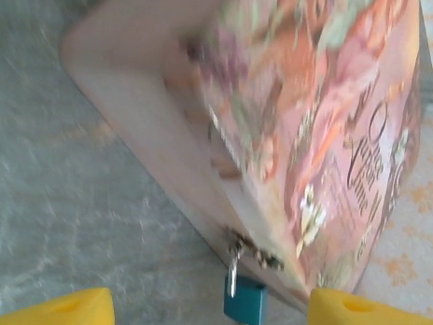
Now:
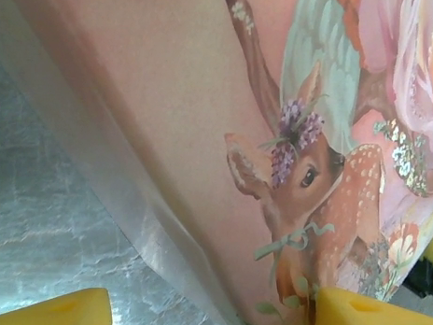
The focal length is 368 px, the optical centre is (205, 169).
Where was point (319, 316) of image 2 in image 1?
on the gripper
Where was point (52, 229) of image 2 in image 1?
out of view
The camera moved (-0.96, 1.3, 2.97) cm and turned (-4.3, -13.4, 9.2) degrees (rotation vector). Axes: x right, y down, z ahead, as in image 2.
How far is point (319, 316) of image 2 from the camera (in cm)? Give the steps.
In image 1: it moves with the camera, so can't triangulate
Depth ≈ 8.7 cm
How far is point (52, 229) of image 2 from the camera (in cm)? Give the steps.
In image 1: out of view, so can't triangulate
Depth ≈ 13.5 cm
